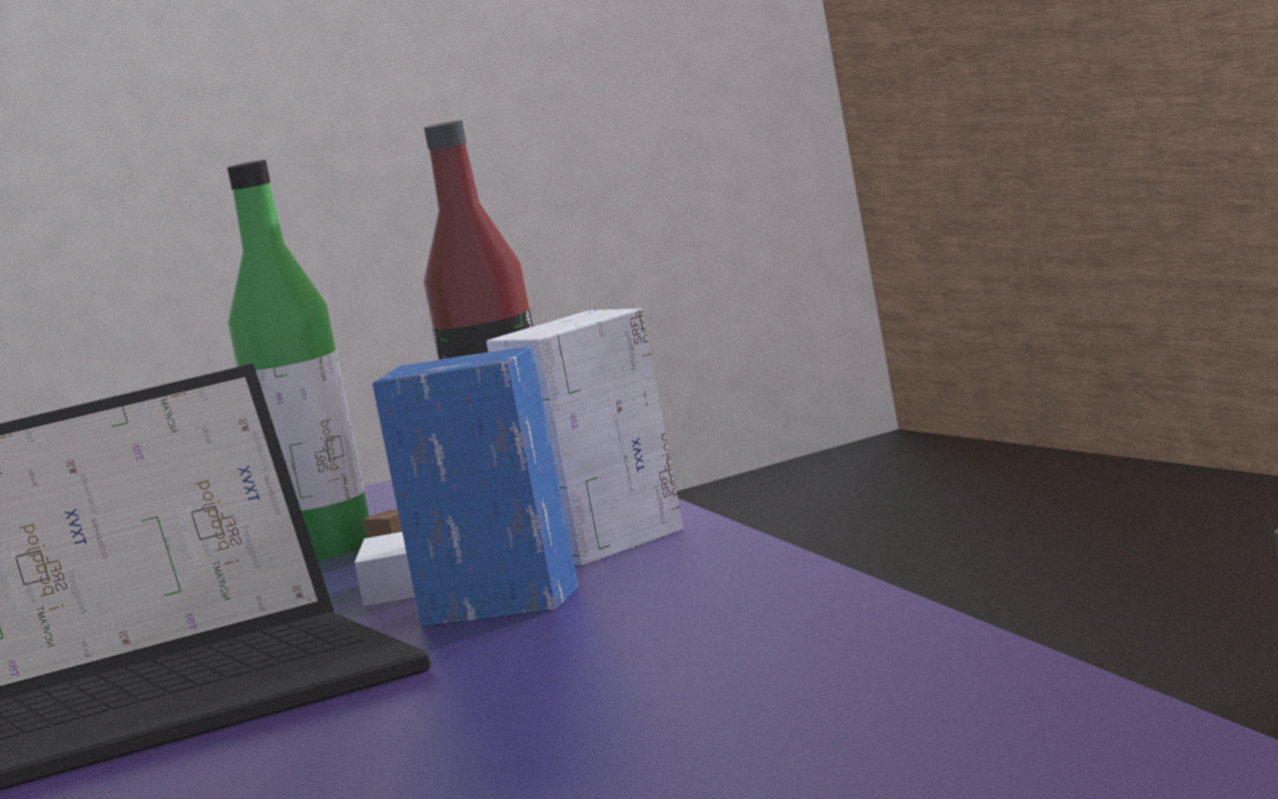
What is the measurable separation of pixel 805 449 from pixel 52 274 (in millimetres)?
1567

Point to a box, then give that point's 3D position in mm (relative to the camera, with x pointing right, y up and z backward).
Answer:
(603, 429), at (-25, -21, -2368)

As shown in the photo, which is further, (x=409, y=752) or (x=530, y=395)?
(x=530, y=395)

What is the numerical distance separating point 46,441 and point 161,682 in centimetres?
20.9

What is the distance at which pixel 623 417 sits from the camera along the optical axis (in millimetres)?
2380

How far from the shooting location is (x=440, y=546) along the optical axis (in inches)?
88.26

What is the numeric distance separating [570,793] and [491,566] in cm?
47.1

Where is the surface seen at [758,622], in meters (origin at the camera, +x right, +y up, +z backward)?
(0.073, -0.137, -2.086)

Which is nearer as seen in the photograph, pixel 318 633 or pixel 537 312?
pixel 318 633

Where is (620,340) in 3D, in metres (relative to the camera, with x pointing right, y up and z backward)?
(-0.013, 0.042, -2.378)

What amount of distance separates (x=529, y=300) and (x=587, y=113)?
373 mm

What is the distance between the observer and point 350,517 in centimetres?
256.8

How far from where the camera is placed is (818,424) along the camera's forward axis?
671.0 centimetres

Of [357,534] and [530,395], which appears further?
[357,534]

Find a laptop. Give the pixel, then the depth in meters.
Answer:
(161,579), 2.276 meters

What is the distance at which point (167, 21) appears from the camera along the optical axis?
6063 millimetres

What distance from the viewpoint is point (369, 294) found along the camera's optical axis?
6.267 meters

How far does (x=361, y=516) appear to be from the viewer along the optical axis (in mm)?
2579

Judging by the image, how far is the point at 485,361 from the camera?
2.230 m
